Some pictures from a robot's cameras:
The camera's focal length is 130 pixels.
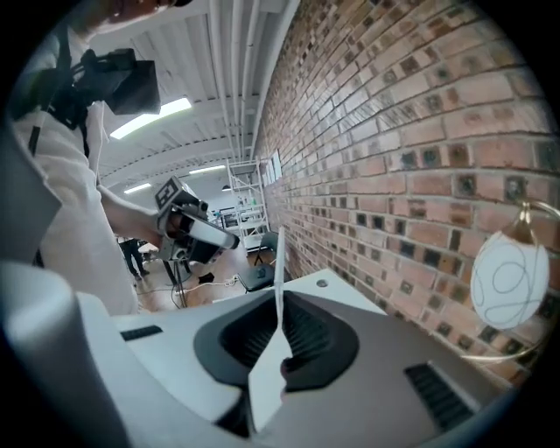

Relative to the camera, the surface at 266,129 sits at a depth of 149 cm.
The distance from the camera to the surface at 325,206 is 68 cm.
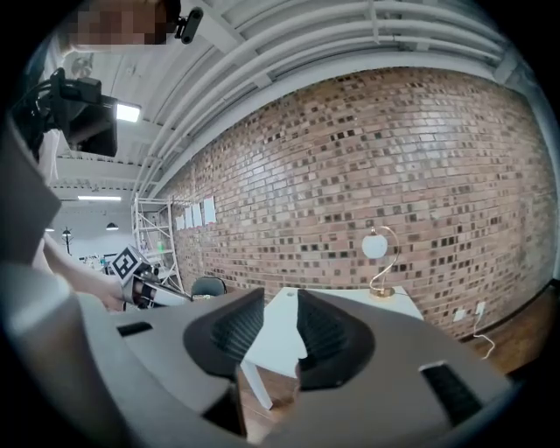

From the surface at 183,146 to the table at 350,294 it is 281 cm.
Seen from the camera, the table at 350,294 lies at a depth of 69 cm.
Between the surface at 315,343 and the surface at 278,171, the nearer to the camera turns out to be the surface at 315,343.
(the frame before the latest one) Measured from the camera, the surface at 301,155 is 81 cm away.
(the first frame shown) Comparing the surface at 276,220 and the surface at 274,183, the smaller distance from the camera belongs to the surface at 274,183.
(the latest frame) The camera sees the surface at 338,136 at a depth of 76 cm.
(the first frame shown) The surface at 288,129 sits 90 cm from the camera.
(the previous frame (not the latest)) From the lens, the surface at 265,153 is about 180 cm away.
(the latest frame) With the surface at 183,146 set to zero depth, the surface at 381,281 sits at -102 cm.
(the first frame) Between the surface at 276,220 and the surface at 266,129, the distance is 126 cm.
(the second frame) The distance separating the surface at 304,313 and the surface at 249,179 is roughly 115 cm.
